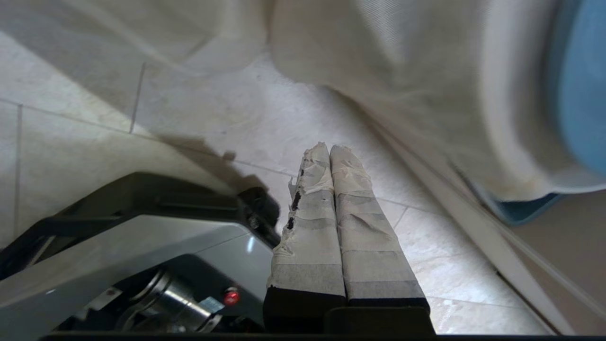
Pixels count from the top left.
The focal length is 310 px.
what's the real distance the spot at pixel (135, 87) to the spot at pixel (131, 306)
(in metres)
The straight-line distance between the spot at pixel (135, 87) and the spot at pixel (131, 306) is 0.402 m.

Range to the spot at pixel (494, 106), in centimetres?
The z-distance from the camera to the spot at pixel (494, 106) is 18.1 cm.

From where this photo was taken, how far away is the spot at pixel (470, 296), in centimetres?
Looking through the camera, the spot at pixel (470, 296) is about 123.1 cm away.

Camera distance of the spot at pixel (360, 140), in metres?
The spot at pixel (360, 140) appears at a camera distance of 0.727 m.

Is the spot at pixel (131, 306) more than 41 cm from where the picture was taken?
Yes.

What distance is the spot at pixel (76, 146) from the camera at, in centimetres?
The range from the camera to the spot at pixel (76, 146) is 59.4 cm.

